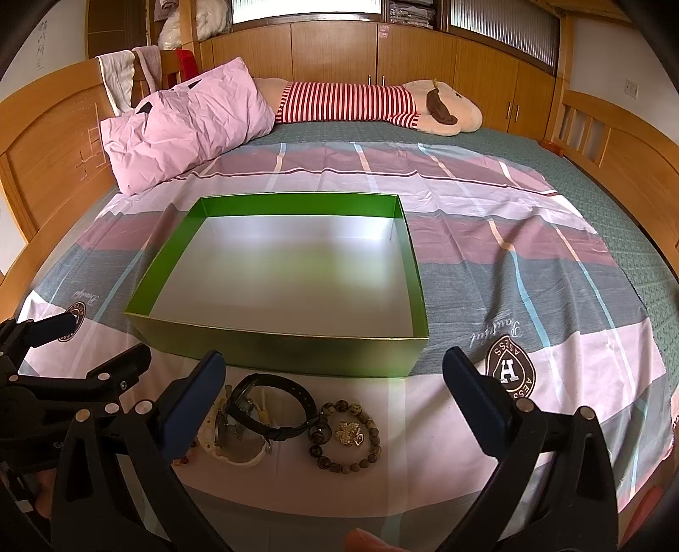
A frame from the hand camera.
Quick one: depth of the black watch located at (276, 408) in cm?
The camera is 20.8 cm from the black watch located at (276, 408).
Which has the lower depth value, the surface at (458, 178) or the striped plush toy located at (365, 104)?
The surface at (458, 178), I think.
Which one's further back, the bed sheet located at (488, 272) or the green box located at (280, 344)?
The bed sheet is the farther one.
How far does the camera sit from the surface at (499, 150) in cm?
I'd say 74.2 cm.
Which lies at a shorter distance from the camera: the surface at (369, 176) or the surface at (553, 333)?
The closer one is the surface at (553, 333).
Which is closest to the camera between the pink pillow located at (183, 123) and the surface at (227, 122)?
The pink pillow located at (183, 123) is closer.
